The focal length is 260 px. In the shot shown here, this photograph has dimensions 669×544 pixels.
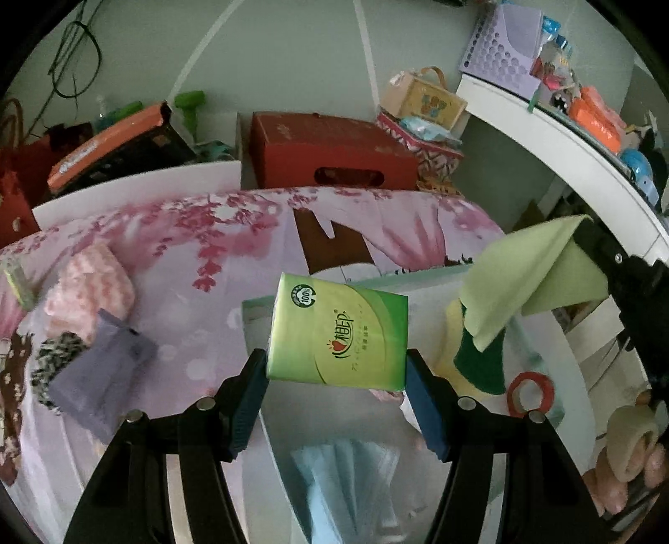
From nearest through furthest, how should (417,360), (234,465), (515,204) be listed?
1. (417,360)
2. (234,465)
3. (515,204)

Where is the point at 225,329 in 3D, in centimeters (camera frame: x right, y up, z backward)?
(-9.5, -3.6, -21.0)

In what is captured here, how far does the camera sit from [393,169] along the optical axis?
0.485 m

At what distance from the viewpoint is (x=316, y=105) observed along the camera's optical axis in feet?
1.787

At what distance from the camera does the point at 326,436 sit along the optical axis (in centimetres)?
17.1

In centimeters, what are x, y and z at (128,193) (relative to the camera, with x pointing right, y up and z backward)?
(-30.3, 13.9, -27.1)

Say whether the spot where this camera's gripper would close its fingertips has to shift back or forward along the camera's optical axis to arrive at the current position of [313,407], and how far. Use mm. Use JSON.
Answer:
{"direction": "forward", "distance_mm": 54}

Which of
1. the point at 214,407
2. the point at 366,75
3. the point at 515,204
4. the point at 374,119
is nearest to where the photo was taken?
the point at 214,407

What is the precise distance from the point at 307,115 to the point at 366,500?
703 mm

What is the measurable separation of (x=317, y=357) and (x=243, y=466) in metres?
0.123

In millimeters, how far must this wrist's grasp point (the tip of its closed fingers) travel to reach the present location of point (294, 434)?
88

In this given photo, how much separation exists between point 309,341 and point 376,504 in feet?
0.442

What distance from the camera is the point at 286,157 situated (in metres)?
0.392

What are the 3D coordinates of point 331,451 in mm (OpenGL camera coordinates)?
(-1, -108, -146)

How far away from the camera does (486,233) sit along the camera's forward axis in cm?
41.5

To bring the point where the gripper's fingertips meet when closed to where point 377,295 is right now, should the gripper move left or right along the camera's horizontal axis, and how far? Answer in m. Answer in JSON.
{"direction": "right", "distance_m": 0.020}

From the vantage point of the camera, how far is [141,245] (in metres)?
0.239

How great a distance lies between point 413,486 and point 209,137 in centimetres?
72.0

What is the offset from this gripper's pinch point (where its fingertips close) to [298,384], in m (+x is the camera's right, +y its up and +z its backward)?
(-0.027, -0.042, -0.063)

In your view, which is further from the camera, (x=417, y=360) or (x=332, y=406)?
(x=332, y=406)

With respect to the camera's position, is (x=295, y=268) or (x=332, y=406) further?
(x=295, y=268)

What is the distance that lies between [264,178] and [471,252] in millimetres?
360

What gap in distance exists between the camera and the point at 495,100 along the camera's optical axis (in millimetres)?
431

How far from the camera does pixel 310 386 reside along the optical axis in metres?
0.194

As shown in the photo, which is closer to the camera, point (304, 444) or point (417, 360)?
point (417, 360)

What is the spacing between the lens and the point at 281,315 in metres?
0.102

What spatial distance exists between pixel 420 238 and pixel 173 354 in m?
0.335
